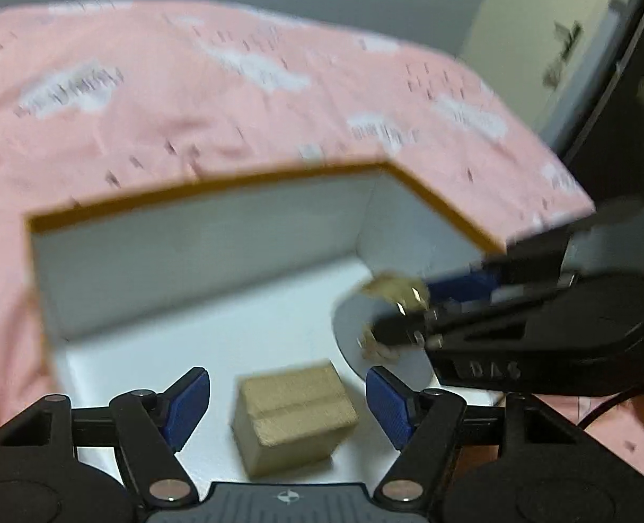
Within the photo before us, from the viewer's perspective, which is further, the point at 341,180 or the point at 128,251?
the point at 341,180

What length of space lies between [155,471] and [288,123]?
21.88 inches

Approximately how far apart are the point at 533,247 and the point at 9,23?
1180 mm

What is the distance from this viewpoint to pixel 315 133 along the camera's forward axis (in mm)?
564

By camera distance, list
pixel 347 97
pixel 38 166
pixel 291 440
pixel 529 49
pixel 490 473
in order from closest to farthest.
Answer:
pixel 490 473, pixel 291 440, pixel 38 166, pixel 347 97, pixel 529 49

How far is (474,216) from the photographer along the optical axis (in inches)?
16.56

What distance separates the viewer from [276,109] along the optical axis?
579 mm

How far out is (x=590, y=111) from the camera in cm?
166.5

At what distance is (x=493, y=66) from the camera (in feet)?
6.935

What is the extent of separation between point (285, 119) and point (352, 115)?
164mm

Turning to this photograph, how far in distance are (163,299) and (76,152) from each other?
25.6 cm

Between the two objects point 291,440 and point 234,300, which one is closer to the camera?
point 291,440

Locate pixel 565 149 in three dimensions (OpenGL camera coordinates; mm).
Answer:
(1379, 637, -1862)

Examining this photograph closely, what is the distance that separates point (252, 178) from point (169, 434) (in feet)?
0.693

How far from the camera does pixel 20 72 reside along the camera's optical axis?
0.427 meters

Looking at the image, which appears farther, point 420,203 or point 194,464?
point 420,203

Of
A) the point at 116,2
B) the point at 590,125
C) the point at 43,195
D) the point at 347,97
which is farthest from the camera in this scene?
the point at 590,125

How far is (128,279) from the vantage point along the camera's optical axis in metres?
0.257

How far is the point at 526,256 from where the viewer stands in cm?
17.5

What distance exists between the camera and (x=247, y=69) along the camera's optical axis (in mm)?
674

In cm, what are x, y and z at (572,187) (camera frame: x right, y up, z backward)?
(62.5, 18.9, -83.1)

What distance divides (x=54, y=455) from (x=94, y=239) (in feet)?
0.644

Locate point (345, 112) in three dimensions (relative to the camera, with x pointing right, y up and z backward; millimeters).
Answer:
(46, 270, -682)
